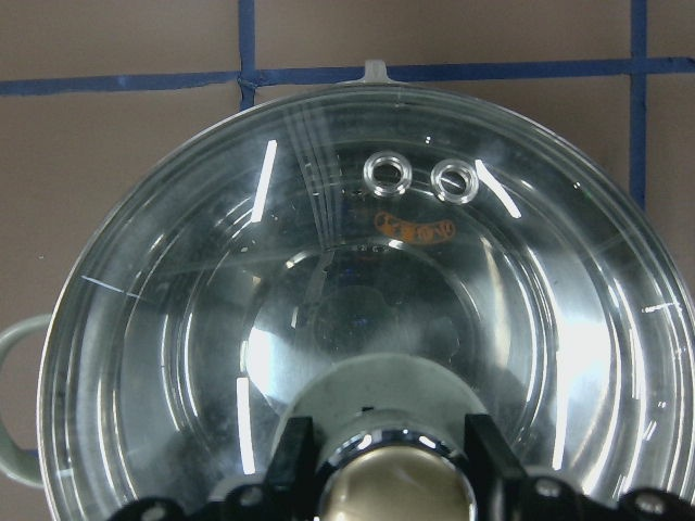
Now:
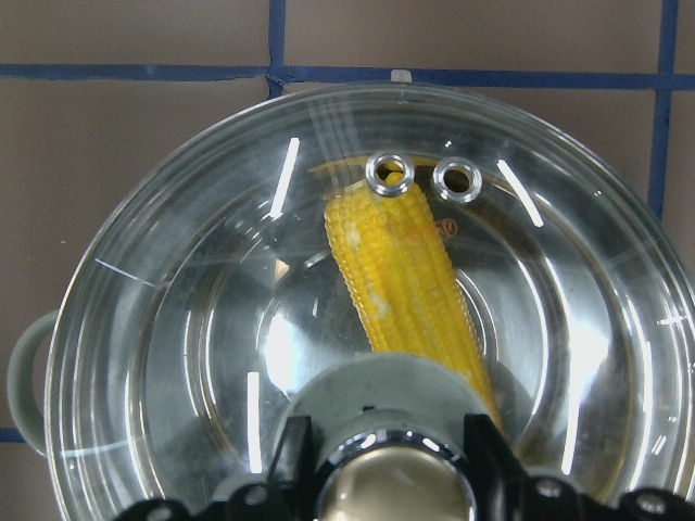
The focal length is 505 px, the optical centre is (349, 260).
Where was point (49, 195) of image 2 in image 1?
[25, 213]
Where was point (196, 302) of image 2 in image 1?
[174, 311]
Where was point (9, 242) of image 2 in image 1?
out of view
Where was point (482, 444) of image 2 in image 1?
on the gripper
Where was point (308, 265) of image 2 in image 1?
[289, 266]
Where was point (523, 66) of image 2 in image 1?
[497, 58]
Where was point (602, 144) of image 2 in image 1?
[580, 132]
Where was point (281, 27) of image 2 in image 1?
[251, 31]
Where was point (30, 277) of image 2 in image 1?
[10, 297]
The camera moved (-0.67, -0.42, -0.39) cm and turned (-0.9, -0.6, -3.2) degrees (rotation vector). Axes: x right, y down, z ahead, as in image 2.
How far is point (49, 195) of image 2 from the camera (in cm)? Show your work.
Match in image 1: (25, 213)
Lens distortion: small
Without the rotation = (25, 213) rotated by (0.9, 0.6, 3.2) degrees = (35, 188)
Disparity in x = 35 - 49 = -14 px
Pixels from centre = 35 - 349 = -314 px
Depth = (focal length × move right - pixels from centre × move ahead) / disparity = (505 × (-0.67) - (-314) × (-0.39)) / (-14) = (-338.35 - 122.46) / (-14) = -460.81 / (-14) = 32.9 cm
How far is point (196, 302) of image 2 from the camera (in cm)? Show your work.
Match in image 1: (174, 311)
Lens distortion: small
Without the rotation = (174, 311) rotated by (0.9, 0.6, 3.2) degrees = (178, 293)
Disparity in x = 178 - 196 = -18 px
Pixels from centre = 178 - 349 = -171 px
Depth = (focal length × move right - pixels from centre × move ahead) / disparity = (505 × (-0.67) - (-171) × (-0.39)) / (-18) = (-338.35 - 66.69) / (-18) = -405.04 / (-18) = 22.5 cm
